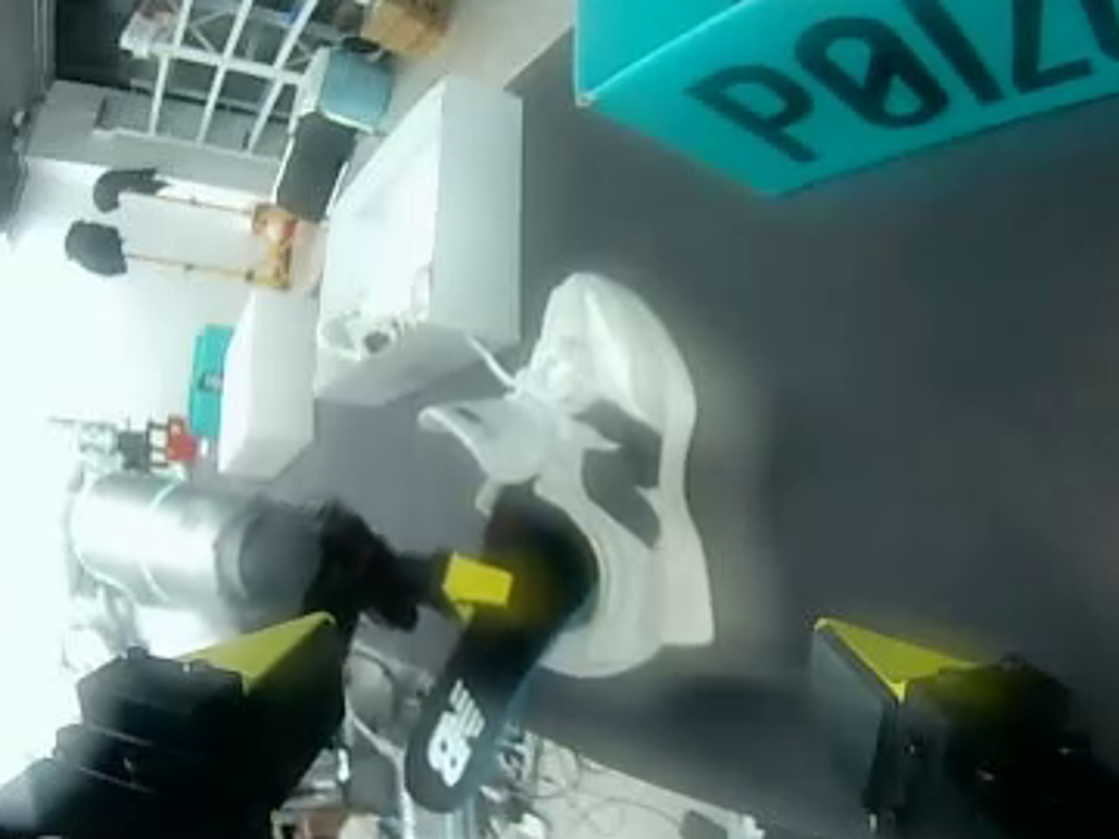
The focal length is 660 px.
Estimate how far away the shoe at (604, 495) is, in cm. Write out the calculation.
True span ≈ 22.6 cm
Endpoints: (531, 351), (680, 645)
Span in the image = sqrt((680 - 531)^2 + (645 - 351)^2) = 330 px
Distance from the camera = focal length * true span / span in the image = 660 * 22.6 / 330 = 45.2 cm
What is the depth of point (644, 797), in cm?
141.0
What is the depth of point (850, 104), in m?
0.290
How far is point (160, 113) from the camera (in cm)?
387.8
